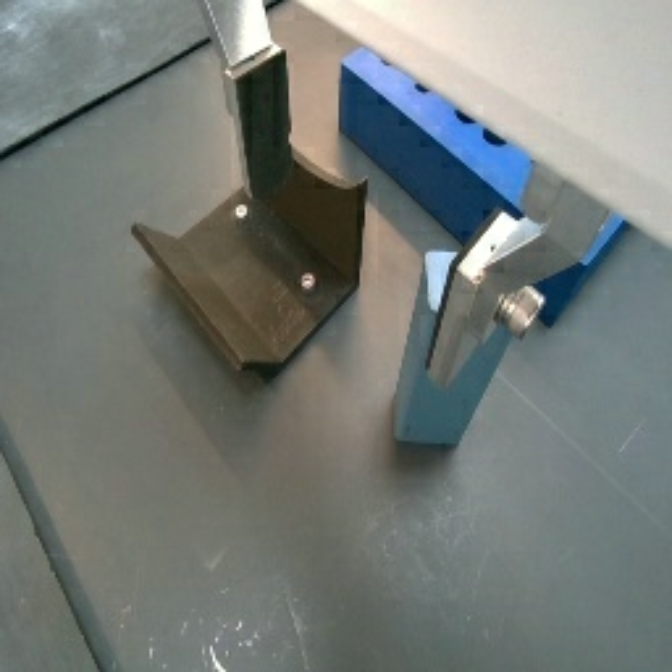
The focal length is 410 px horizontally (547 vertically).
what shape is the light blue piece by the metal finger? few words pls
a rectangular block
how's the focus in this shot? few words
slightly soft overall
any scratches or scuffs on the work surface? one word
Yes
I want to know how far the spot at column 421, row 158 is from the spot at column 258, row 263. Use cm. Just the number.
14.0
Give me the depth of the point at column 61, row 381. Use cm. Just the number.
26.7
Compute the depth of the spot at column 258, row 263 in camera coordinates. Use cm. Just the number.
30.3
